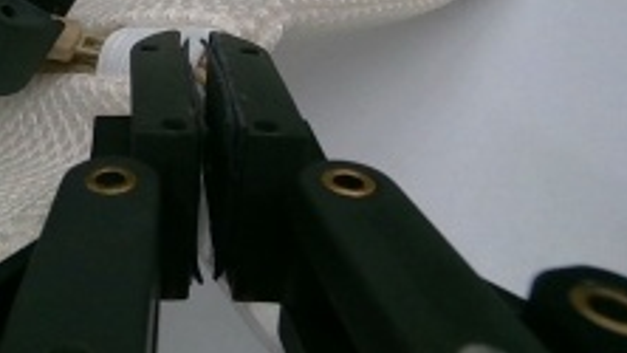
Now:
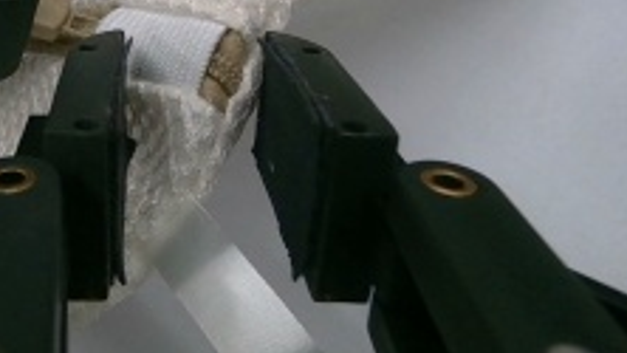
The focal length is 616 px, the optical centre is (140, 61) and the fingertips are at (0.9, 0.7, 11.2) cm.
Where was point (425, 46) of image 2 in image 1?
[360, 84]
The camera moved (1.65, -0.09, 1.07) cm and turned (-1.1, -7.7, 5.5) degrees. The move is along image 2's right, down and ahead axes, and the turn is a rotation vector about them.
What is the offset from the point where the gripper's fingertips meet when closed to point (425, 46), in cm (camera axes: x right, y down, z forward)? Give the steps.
Same point in image 1: (360, 84)
Lens distortion: small
Without the rotation = (360, 84) rotated by (1.1, 7.7, -5.5) degrees = (459, 47)
Parallax in x = 459 - 425 = 34 px
Pixels from centre = 459 - 140 = 319 px
Depth = (focal length · move right - pixels from centre · move ahead) / parallax = (616 · 1.65 - 319 · 1.07) / 34 = (1016.4 - 341.33) / 34 = 675.07 / 34 = 19.9 cm
Right of the camera = (x - centre x) · depth / focal length = (425 - 140) · 19.9 / 616 = 9.2 cm
Down from the camera = (y - centre y) · depth / focal length = (46 - 61) · 19.9 / 616 = -0.5 cm
From the fingertips = (right, down, depth) - fingertips = (9.2, -0.5, 19.9) - (0.9, 0.7, 11.2) = (8.3, -1.2, 8.7) cm
Would closing now pinch that exact spot? no
